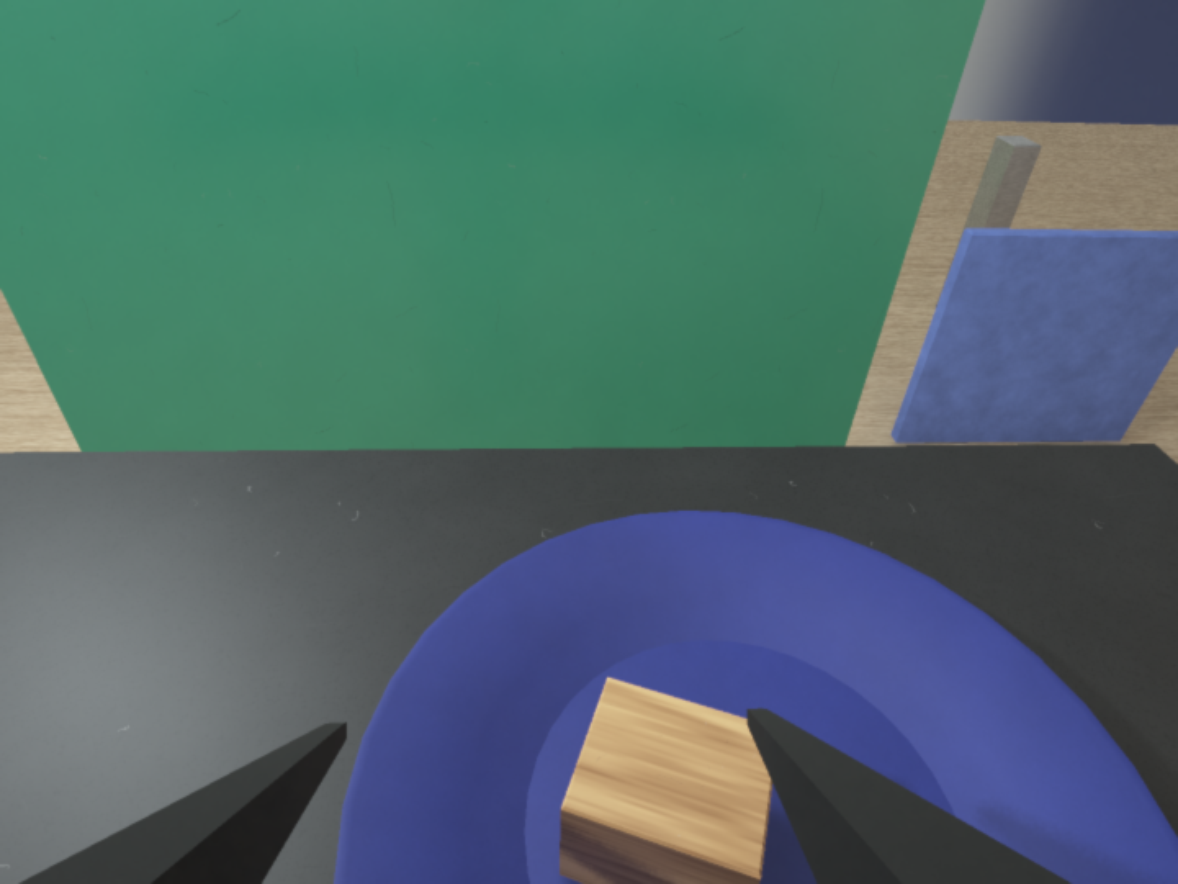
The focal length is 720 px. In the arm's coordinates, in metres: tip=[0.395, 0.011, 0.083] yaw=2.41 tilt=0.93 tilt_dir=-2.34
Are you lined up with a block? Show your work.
Block: at (665, 794)
Going straight down, the gripper lands at: (547, 840)
Gap right in the picture ~ 0.029 m
Gap up in the picture ~ -0.007 m (measured in the arm's xy plane; from this camera angle, the point appears above the landing spot)
Picture right, in the arm's axes = (cos(yaw), sin(yaw)) = (cos(2.41), sin(2.41)) = (-0.744, 0.668)
Picture up, in the arm's axes = (-sin(yaw), cos(yaw)) = (-0.668, -0.744)
Move = gap right * picture right + gap up * picture up = 0.029 * (-0.744, 0.668) + (-0.007) * (-0.668, -0.744) = (-0.017, 0.025) m
New position = tip + move = (0.395, 0.011) + (-0.017, 0.025) = (0.378, 0.036) m
Distance to move = sqrt((-0.017)**2 + 0.025**2) = 0.030 m
Lined up (within 0.02 m)? 0.030 >= 0.02, so no
